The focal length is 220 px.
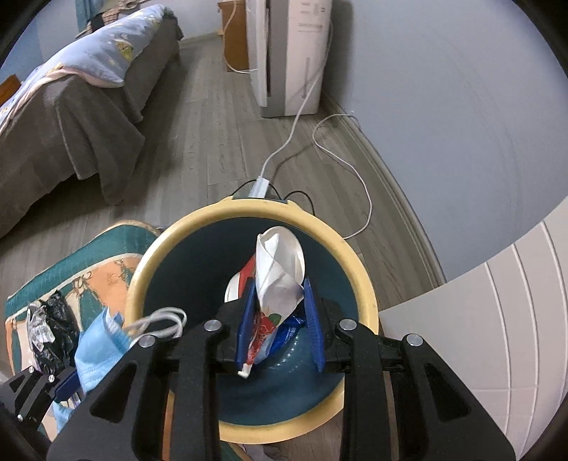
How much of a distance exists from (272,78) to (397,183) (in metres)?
0.54

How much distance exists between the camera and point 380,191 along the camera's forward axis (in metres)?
0.58

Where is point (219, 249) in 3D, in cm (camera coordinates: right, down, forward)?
(-7.9, 2.2, 27.2)

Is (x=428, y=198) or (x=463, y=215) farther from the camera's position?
(x=428, y=198)

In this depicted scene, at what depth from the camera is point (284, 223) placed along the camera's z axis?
0.25m

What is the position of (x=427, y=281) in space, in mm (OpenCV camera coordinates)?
(364, 123, 443)

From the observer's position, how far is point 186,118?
783 mm

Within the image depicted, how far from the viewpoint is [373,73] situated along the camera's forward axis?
45.5 centimetres

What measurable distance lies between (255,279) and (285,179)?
1.737 feet

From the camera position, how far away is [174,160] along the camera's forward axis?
2.148ft

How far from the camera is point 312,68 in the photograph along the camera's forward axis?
0.60m

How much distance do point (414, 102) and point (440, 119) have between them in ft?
0.28

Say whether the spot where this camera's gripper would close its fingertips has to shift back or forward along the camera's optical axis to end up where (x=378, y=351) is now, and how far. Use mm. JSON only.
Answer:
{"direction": "back", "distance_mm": 70}

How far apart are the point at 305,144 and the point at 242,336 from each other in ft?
2.32

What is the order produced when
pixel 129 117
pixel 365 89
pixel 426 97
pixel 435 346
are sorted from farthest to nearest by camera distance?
pixel 129 117 → pixel 365 89 → pixel 426 97 → pixel 435 346

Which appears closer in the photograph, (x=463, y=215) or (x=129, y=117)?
(x=463, y=215)

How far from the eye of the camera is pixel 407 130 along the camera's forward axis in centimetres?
42.8

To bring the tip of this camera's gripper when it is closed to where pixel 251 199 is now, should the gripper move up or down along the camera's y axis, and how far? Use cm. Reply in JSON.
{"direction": "up", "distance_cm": 7.3}

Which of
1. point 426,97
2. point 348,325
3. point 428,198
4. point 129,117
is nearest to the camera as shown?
point 348,325

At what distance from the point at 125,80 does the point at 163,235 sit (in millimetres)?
756

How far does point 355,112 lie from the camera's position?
622mm

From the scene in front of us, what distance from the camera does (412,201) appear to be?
0.48 meters

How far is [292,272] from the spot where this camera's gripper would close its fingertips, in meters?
0.03

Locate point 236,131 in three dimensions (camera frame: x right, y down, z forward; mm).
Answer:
(-163, -369, 726)

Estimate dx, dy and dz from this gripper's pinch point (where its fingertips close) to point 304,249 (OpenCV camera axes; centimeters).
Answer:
(2.7, -1.6, 13.5)

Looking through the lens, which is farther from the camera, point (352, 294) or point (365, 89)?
point (365, 89)

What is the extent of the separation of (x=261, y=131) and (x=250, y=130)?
43mm
